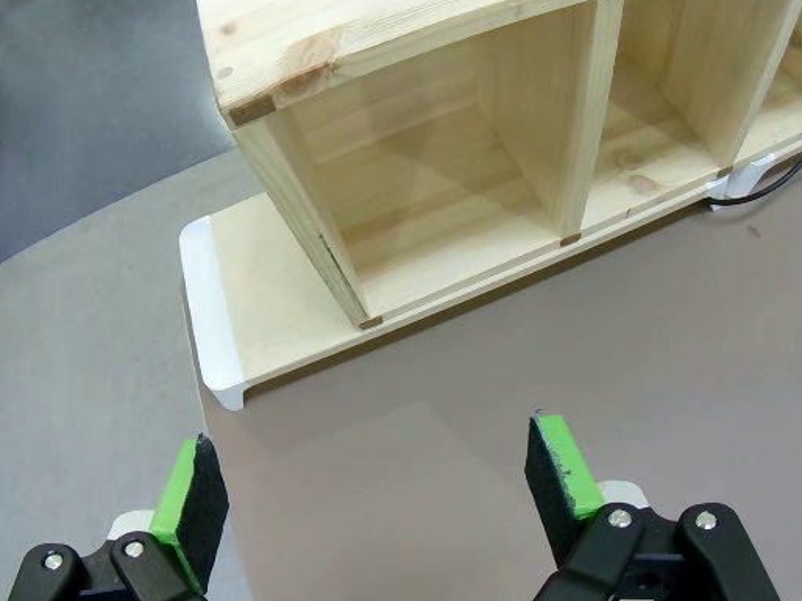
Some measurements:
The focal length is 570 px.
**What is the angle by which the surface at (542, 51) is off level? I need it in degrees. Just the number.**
88

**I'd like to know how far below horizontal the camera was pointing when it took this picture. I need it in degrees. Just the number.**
65

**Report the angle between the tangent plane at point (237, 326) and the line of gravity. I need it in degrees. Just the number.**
89

